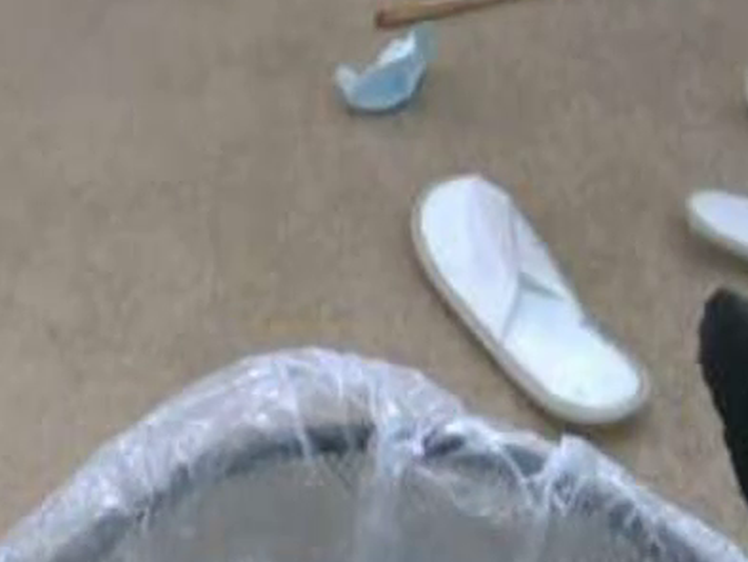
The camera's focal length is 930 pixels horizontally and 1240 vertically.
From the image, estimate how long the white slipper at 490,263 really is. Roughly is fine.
24 cm
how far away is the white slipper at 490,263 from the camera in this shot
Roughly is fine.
75 cm
